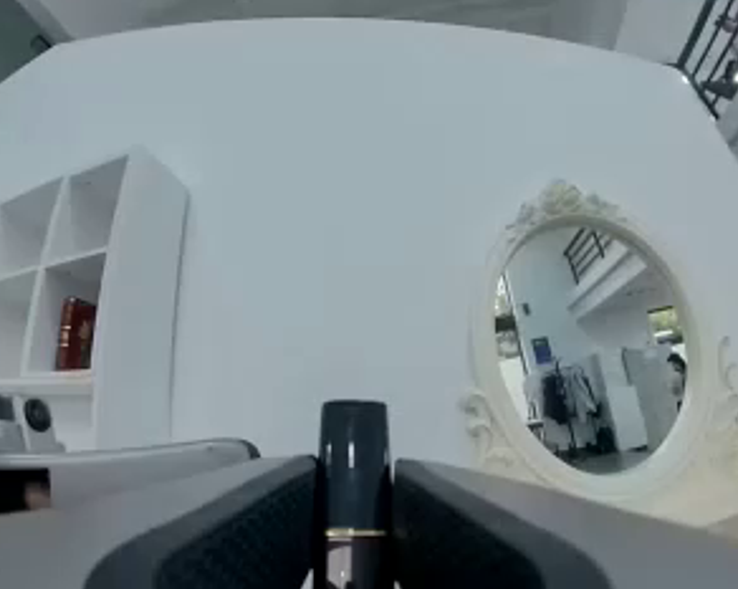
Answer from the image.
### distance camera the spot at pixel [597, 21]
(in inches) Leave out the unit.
132

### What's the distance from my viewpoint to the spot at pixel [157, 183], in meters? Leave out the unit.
0.96

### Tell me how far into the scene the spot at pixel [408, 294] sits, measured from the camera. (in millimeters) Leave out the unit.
848

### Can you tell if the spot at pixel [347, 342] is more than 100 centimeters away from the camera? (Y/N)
N.

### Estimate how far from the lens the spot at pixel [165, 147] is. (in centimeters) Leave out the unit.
118

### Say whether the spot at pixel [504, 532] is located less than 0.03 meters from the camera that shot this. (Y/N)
N.

